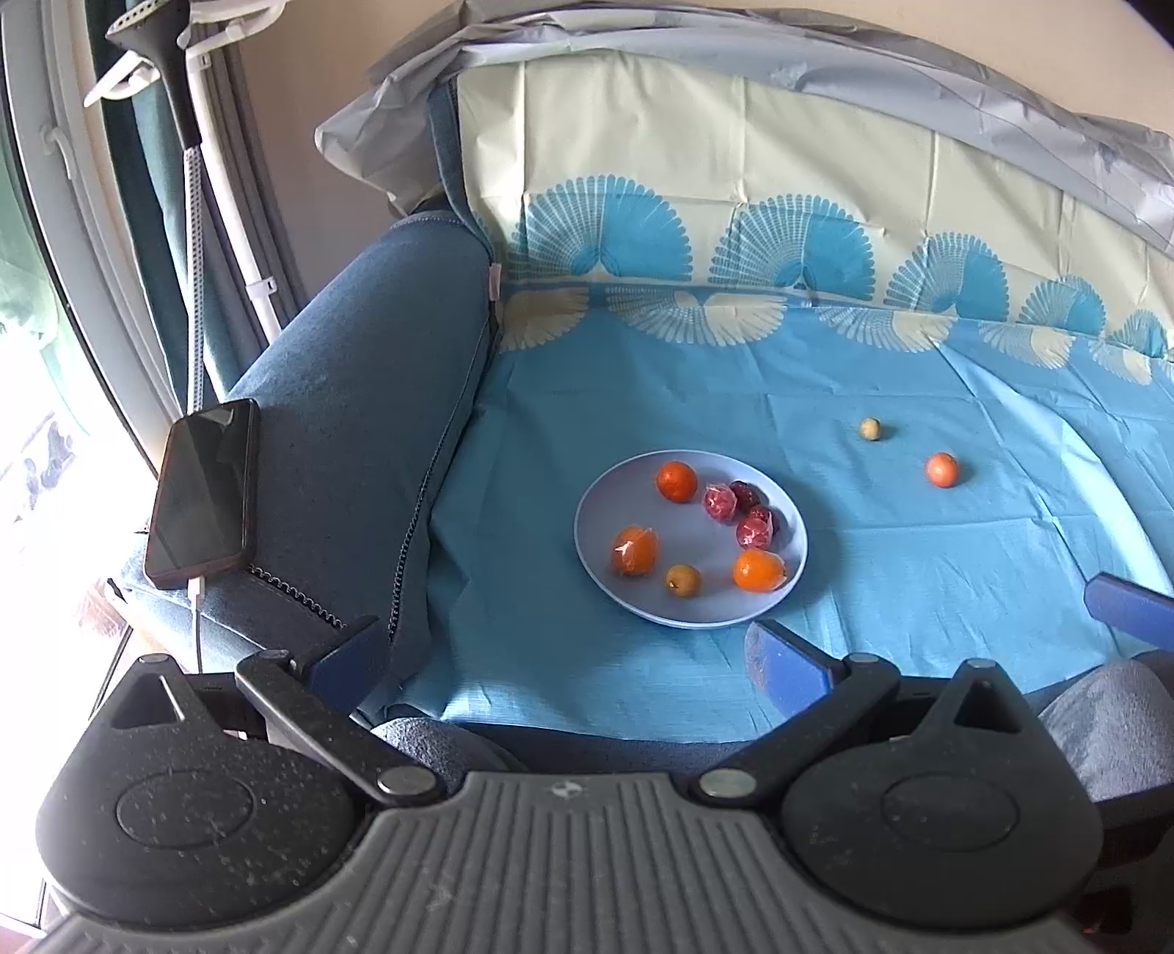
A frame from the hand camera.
Tell me the width of the white plate at (621, 498) in the real world.
A. 10.3 centimetres
B. 19.6 centimetres
C. 5.4 centimetres
Answer: B
Depth comparison between the phone at (202, 531) and the blue cloth at (927, 577): which is farther?
A. the phone
B. the blue cloth
Answer: B
Of the small orange fruit at (760, 571) and the white plate at (621, 498), which one is farther from the camera?
A. the small orange fruit
B. the white plate
Answer: B
